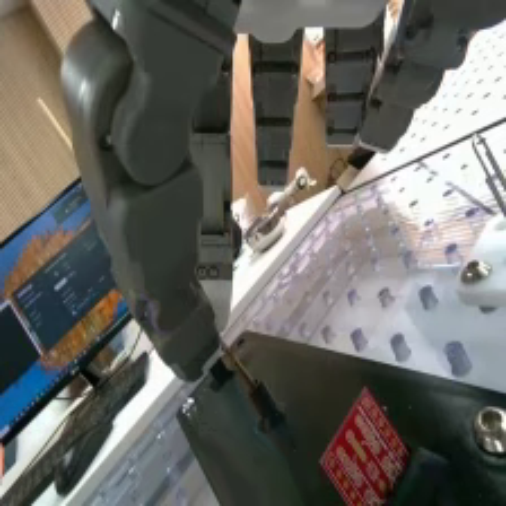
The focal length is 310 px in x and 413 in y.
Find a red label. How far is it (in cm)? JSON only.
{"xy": [364, 452], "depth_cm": 7.8}
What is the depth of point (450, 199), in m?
0.18
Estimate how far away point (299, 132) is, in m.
3.13
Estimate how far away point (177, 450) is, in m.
0.20
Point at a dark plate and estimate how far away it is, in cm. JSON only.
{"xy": [310, 389], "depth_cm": 13.4}
